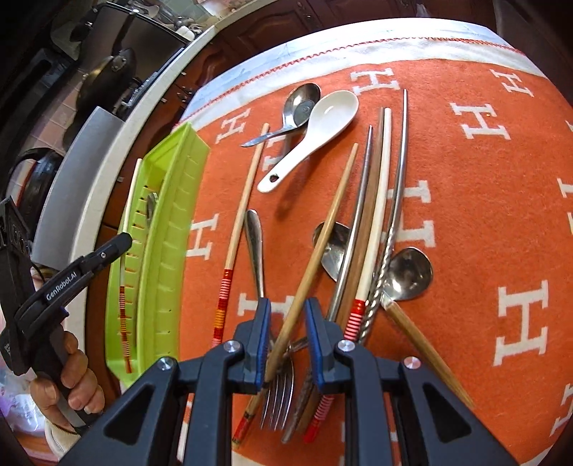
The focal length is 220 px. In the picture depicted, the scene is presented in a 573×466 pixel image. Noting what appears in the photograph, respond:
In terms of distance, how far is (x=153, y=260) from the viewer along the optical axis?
16.7cm

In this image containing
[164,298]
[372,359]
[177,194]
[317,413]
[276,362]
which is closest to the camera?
[372,359]

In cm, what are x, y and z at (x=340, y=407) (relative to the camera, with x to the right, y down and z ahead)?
(3.1, 9.4, 10.2)

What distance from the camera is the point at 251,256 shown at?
0.532ft

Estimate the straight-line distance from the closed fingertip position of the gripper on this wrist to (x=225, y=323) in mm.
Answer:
61

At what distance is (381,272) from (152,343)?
18.5 centimetres

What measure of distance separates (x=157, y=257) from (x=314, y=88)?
0.719ft

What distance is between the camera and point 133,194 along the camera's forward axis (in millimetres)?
241

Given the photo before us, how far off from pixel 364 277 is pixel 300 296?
0.126ft

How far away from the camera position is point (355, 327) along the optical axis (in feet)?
0.339

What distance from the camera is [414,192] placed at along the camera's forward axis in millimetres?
117

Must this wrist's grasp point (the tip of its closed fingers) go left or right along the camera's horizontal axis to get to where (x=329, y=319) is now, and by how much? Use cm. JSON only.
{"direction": "right", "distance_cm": 2.1}

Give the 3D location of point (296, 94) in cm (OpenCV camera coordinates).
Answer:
(1.0, -15.4, 18.3)

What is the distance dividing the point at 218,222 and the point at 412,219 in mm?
157

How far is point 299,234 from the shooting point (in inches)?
5.87

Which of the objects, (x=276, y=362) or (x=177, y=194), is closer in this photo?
(x=276, y=362)

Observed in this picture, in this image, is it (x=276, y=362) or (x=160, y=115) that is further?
(x=160, y=115)

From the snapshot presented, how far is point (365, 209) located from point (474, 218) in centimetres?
7.1

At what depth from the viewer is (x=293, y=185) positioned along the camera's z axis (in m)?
0.164

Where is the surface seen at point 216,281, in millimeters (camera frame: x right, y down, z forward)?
(-59, 29, 174)

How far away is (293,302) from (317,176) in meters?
0.091

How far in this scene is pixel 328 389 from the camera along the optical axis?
6.5 centimetres

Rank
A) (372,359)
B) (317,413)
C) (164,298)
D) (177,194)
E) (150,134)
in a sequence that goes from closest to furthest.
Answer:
1. (372,359)
2. (317,413)
3. (164,298)
4. (177,194)
5. (150,134)

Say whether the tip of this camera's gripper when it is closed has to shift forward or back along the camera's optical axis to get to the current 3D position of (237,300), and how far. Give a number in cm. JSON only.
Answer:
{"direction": "forward", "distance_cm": 2.9}

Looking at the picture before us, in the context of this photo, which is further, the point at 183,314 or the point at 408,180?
the point at 183,314

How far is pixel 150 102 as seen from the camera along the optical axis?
0.340m

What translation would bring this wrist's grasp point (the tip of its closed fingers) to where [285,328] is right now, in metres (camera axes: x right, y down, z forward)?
(-0.002, 0.012, -0.006)
